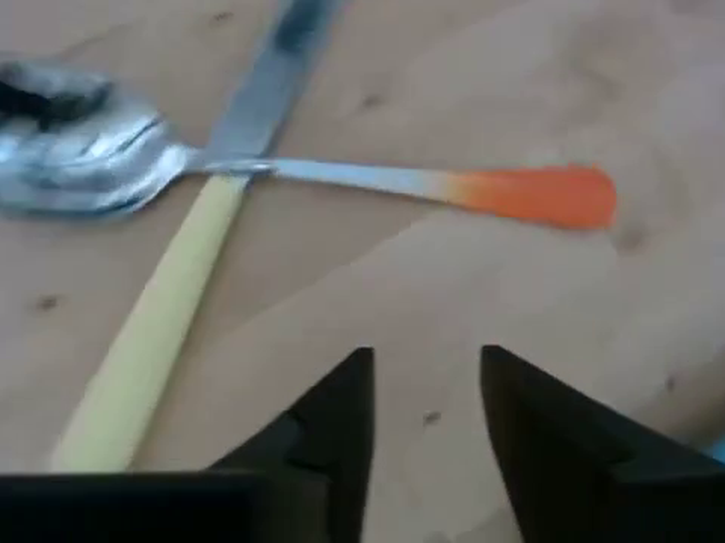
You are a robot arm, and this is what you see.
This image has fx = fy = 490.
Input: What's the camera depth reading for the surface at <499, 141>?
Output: 166 mm, roughly.
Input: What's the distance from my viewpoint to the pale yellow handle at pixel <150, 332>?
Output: Looks like 147 mm.
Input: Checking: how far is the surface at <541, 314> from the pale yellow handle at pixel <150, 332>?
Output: I get 126 mm.
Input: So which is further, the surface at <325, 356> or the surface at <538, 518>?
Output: The farther one is the surface at <325, 356>.
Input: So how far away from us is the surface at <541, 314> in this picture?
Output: The surface at <541, 314> sits about 166 mm away.
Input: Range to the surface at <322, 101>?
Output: That's 158 mm.
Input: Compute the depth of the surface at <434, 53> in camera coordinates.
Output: Depth: 164 mm.
